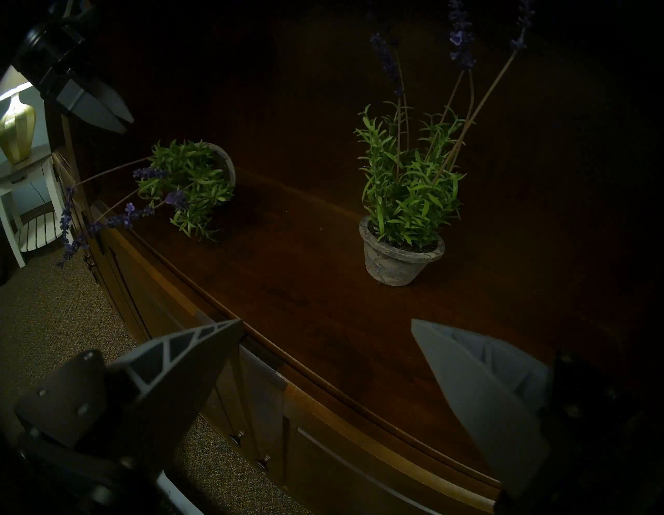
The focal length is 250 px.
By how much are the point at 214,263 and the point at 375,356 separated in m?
0.209

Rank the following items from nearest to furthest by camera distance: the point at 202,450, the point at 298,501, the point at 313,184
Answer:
1. the point at 313,184
2. the point at 298,501
3. the point at 202,450

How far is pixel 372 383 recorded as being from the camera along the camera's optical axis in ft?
0.663

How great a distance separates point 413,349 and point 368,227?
13.8 centimetres

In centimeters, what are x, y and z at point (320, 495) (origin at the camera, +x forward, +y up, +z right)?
(36.8, -41.3, -1.2)

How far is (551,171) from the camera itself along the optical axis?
0.854ft

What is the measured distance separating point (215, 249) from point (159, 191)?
95 mm

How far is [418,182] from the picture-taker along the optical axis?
0.722ft

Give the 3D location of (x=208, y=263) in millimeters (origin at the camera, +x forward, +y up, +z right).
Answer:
(294, -10, -142)

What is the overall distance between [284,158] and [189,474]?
0.940m

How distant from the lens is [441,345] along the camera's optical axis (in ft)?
0.287

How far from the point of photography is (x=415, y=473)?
15.9 cm

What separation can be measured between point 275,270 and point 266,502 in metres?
0.787

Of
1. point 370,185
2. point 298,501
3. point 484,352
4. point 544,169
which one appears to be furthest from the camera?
point 298,501

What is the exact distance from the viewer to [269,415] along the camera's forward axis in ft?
0.862

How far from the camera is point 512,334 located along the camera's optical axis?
0.260 m

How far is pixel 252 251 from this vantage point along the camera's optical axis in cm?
32.2

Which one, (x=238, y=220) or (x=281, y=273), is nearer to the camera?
(x=281, y=273)

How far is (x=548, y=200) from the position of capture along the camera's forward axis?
10.84 inches

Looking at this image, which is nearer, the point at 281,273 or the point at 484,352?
the point at 484,352

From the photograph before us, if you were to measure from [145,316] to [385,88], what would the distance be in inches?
22.60

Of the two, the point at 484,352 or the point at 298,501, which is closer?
the point at 484,352

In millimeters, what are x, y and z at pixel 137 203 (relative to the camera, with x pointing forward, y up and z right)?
(382, 86, -316)
